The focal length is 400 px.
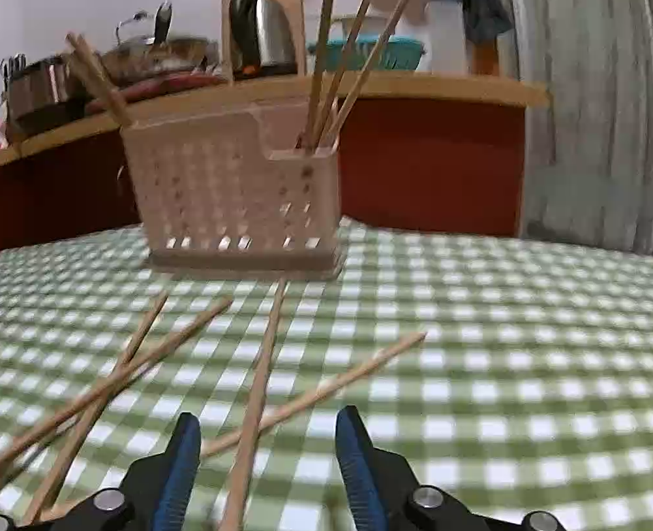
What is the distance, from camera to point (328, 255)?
12.80 inches

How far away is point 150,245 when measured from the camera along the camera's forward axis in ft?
1.15

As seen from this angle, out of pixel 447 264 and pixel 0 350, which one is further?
pixel 447 264

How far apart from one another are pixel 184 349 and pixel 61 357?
96 mm

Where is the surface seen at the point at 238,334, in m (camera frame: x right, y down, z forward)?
(-0.058, 0.045, 0.259)

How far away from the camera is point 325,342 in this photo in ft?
0.81

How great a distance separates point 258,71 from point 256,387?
737mm

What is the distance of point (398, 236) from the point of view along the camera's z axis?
419mm

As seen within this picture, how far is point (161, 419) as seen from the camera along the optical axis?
18.4 cm

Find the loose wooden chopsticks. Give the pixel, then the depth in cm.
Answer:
[247, 438], 16.6 cm

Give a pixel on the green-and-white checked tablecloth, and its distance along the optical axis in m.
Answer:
(524,405), 0.187 m

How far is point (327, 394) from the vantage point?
0.20m

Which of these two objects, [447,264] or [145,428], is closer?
[145,428]

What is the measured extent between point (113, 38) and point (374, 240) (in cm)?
133.5

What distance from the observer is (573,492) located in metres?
0.13

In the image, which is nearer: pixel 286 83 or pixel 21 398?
pixel 21 398

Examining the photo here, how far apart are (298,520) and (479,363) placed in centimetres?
14.2

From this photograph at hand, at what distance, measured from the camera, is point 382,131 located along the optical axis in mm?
634

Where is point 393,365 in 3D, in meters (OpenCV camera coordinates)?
(0.040, 0.056, 0.225)
